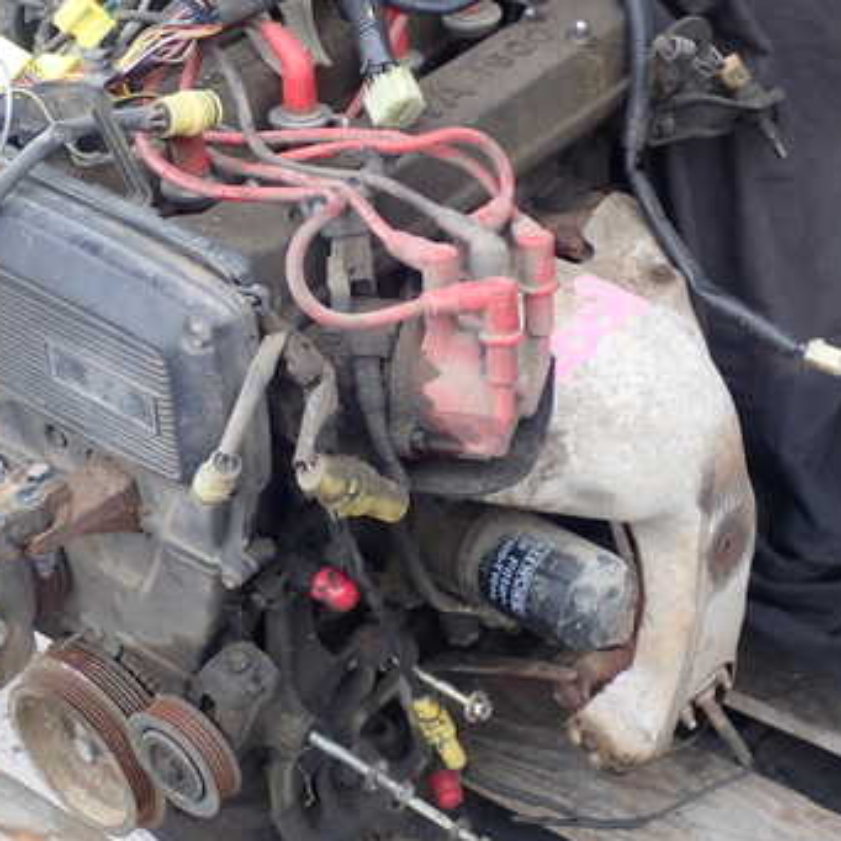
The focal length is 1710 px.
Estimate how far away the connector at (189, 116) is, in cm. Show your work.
Endpoints: (155, 105), (222, 105)
Actual span: about 4.1 cm
Apparent span = 222 - 155 = 67 px
Distance = focal length * actual span / apparent span = 1710 * 4.1 / 67 = 104.6 cm
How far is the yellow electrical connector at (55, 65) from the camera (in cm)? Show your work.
Endpoints: (28, 68), (82, 66)
Actual span: about 3.5 cm
Apparent span = sqrt((82 - 28)^2 + (68 - 66)^2) = 54 px
Distance = focal length * actual span / apparent span = 1710 * 3.5 / 54 = 110.8 cm
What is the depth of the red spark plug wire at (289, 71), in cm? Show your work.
Endpoints: (270, 18), (306, 117)
Actual span: about 6.7 cm
Apparent span = sqrt((306 - 270)^2 + (117 - 18)^2) = 105 px
Distance = focal length * actual span / apparent span = 1710 * 6.7 / 105 = 109.1 cm
